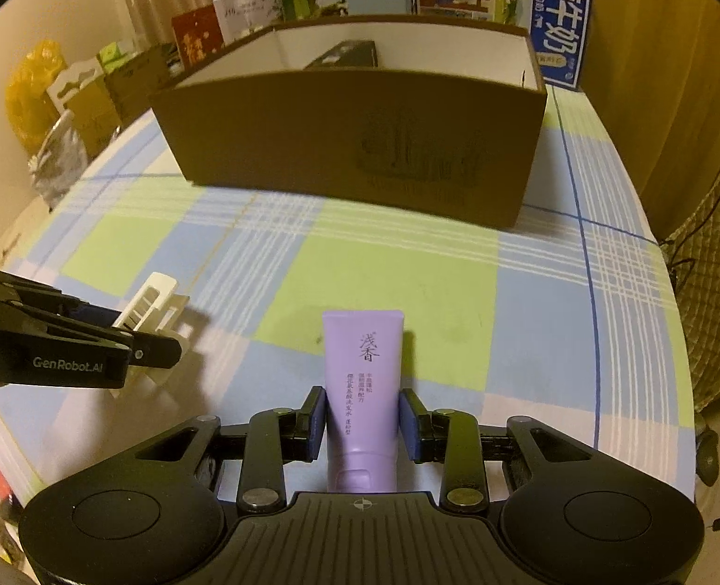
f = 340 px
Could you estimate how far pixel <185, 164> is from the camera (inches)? 12.8 in
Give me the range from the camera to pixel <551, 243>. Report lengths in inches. 9.8 in
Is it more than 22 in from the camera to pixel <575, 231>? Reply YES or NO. NO
